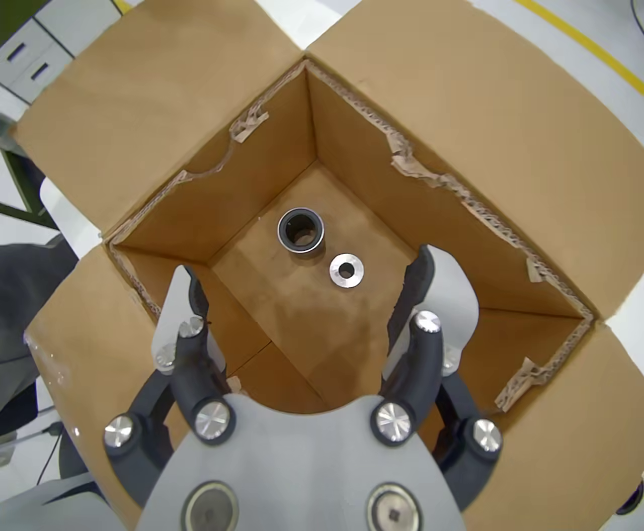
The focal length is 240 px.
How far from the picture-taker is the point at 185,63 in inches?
7.13

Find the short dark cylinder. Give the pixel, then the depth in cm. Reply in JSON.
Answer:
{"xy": [300, 231], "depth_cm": 29.7}

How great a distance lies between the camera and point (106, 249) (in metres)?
0.187

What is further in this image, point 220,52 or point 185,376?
point 220,52

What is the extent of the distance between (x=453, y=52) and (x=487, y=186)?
4.34 inches

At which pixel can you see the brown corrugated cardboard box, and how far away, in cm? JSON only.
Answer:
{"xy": [453, 100], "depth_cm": 16.6}

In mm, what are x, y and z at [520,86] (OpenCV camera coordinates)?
(156, -127, 159)

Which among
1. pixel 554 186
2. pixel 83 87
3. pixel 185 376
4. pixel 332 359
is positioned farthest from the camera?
pixel 332 359

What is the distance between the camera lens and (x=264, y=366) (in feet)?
0.808

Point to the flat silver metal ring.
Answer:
(347, 271)

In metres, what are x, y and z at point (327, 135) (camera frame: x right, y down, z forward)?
(0.018, -0.134, 0.259)

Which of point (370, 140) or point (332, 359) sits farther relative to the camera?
point (332, 359)

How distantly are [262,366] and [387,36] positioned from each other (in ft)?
1.040

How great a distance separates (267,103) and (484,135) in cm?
17.1

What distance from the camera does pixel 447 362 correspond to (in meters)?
0.080

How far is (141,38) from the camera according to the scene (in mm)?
175

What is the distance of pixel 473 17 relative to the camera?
168 millimetres

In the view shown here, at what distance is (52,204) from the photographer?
0.373 metres

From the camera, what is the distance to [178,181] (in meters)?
0.194

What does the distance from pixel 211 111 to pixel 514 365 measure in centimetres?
30.9
